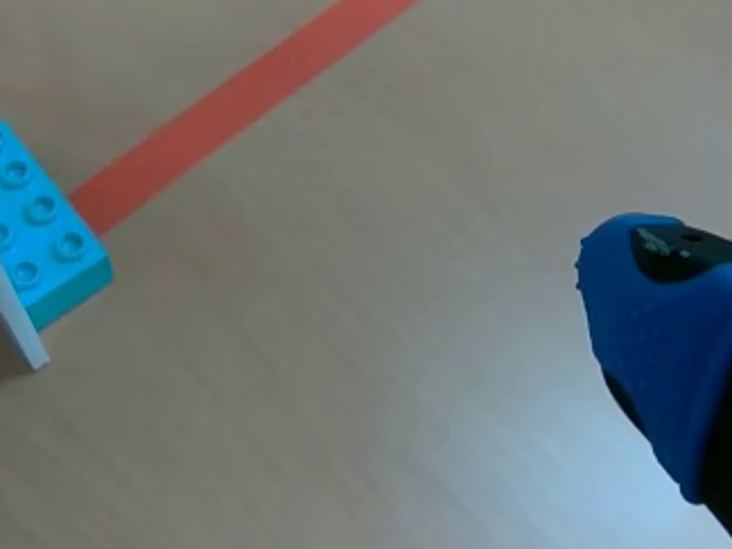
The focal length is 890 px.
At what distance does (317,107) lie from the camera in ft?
1.050

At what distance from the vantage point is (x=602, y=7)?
34.9 cm

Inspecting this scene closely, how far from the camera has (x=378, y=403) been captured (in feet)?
0.916

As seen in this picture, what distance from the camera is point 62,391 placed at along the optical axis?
0.891 ft

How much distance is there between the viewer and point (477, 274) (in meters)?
0.299

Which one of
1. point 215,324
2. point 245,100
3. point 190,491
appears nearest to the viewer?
point 190,491

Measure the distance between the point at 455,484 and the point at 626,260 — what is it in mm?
177

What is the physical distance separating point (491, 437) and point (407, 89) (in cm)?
13.0

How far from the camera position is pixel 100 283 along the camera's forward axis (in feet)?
0.929

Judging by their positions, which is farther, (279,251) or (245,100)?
(245,100)

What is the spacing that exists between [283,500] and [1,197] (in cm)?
12.9

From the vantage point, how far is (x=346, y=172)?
310 mm

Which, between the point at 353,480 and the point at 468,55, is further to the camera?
the point at 468,55

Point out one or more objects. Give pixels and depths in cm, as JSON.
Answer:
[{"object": "small light-blue brick", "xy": [32, 211], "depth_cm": 26.9}]

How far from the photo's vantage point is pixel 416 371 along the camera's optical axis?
0.933ft

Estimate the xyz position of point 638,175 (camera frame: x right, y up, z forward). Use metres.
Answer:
(0.096, 0.036, 0.320)

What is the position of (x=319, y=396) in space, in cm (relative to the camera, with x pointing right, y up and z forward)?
(-1.5, -3.8, 27.9)
